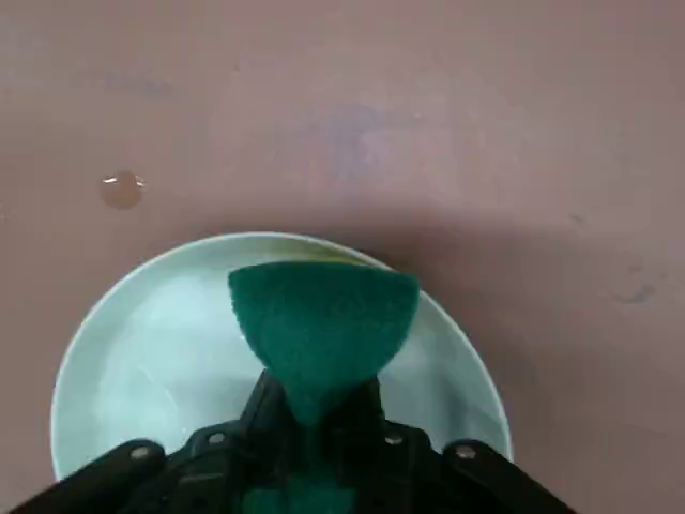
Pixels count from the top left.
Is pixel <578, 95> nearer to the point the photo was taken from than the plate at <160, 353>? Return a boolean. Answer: true
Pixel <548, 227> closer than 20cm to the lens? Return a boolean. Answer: true
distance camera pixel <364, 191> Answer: about 16cm
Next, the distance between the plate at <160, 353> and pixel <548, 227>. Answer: about 17cm
